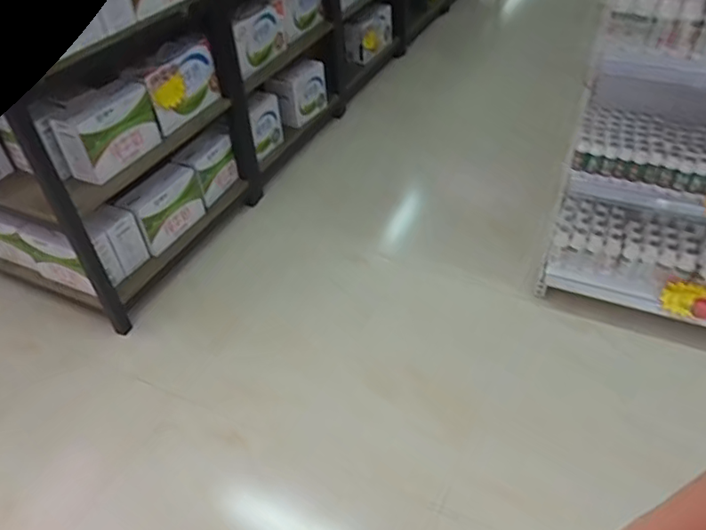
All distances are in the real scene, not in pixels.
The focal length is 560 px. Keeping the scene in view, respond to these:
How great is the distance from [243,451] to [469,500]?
0.57 m

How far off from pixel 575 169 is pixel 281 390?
0.98 metres

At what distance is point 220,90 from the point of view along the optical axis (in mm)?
1901

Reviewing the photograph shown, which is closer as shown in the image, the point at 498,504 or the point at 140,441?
the point at 498,504

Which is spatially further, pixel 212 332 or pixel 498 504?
pixel 212 332

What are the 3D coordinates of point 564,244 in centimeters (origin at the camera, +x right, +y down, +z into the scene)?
(62.2, -6.2, 163.9)

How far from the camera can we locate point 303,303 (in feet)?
5.54

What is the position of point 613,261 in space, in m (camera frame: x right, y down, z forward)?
(0.722, -0.009, 1.545)

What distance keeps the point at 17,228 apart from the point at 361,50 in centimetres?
182.0

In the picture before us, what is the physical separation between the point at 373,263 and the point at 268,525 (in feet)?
2.77

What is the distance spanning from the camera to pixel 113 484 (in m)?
1.38

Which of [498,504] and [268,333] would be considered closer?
[498,504]

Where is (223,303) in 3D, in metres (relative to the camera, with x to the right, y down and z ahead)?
(-0.431, 0.129, 1.855)

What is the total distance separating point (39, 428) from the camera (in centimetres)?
150.5

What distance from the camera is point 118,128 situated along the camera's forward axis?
59.95 inches

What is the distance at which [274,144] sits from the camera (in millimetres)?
2205

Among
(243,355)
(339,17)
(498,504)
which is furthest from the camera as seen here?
(339,17)

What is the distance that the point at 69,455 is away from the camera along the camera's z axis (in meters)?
1.44

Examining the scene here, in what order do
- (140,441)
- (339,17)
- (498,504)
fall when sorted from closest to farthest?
(498,504) → (140,441) → (339,17)

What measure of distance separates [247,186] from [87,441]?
1.04 metres

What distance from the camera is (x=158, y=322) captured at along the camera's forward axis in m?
1.70

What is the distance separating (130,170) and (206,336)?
53.4 cm

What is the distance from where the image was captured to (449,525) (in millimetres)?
1259
